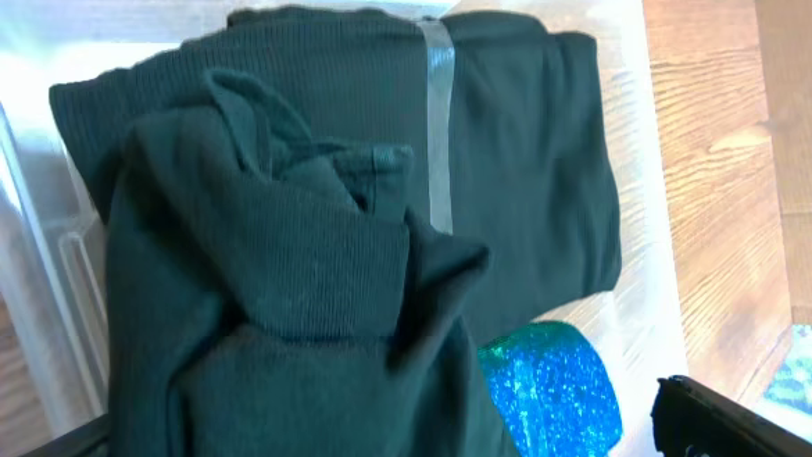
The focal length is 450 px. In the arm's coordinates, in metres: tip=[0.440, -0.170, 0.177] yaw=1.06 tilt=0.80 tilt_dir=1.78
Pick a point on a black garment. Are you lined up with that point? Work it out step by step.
Black garment: pixel (340, 61)
Where the gripper would land if it went straight down: (231, 303)
Error right in the image: about 0.005 m
Error up in the image: about 0.094 m
Image right, in the arm's axes = (cos(yaw), sin(yaw)) = (cos(1.06), sin(1.06)) = (0.489, 0.872)
Image up, in the arm's axes = (-sin(yaw), cos(yaw)) = (-0.872, 0.489)
Move = error right * image right + error up * image up = 0.005 * (0.489, 0.872) + 0.094 * (-0.872, 0.489) = (-0.080, 0.050) m
New position = tip + move = (0.440, -0.170) + (-0.080, 0.050) = (0.360, -0.120) m
Distance to move = sqrt((-0.080)^2 + 0.050^2) = 0.094 m
Lined up (within 0.02 m)? 0.094 >= 0.02, so no
